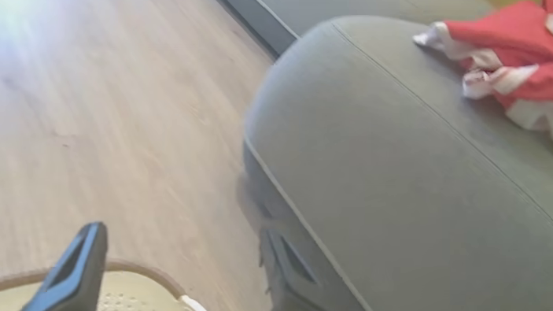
Input: Farther one, the spot at x=8, y=111 or the spot at x=375, y=220?
Output: spot at x=8, y=111
Input: the depth at the spot at x=521, y=96? Report lengths in inches. Just the number.
Output: 16.6
Input: Need depth of the spot at x=488, y=192 from the camera. Report lengths in inches. Just the number.
Output: 16.8
